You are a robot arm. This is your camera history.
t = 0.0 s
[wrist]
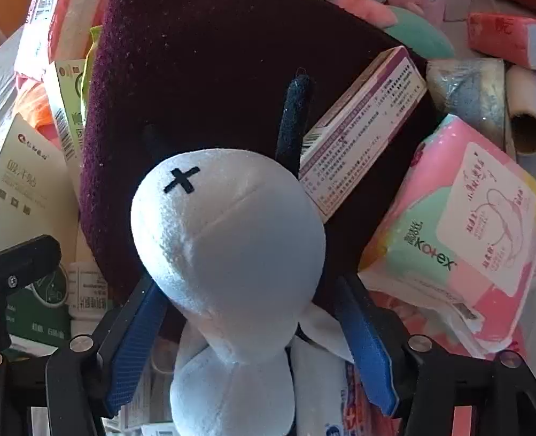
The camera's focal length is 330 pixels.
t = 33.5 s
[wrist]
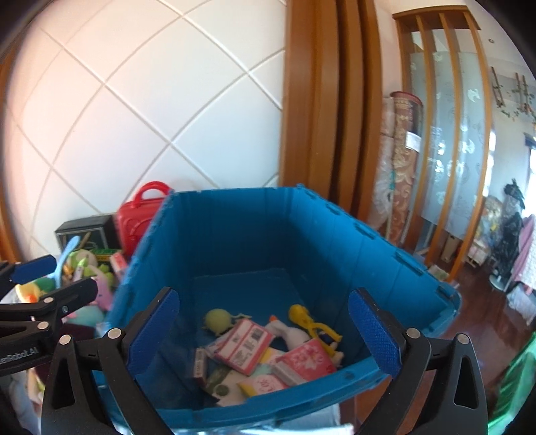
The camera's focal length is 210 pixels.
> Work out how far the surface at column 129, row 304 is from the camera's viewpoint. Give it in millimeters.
172 millimeters
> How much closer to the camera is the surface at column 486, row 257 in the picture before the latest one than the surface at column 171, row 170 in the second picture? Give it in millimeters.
619 millimeters
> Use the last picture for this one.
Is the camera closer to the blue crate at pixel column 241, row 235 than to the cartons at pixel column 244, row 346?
no
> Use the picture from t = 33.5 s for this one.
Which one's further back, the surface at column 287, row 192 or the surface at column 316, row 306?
the surface at column 287, row 192
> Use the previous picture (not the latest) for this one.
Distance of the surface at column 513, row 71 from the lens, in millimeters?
228 millimeters
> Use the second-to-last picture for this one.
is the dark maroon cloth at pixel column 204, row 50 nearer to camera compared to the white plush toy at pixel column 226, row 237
no
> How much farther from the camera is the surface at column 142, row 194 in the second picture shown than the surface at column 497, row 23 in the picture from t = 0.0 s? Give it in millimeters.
401 millimeters
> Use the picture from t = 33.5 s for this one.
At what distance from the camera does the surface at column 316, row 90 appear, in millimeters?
647 millimeters
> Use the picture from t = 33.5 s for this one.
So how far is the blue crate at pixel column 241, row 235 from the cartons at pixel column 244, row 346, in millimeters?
355 millimeters
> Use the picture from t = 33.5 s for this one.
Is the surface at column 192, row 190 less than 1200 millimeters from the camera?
yes
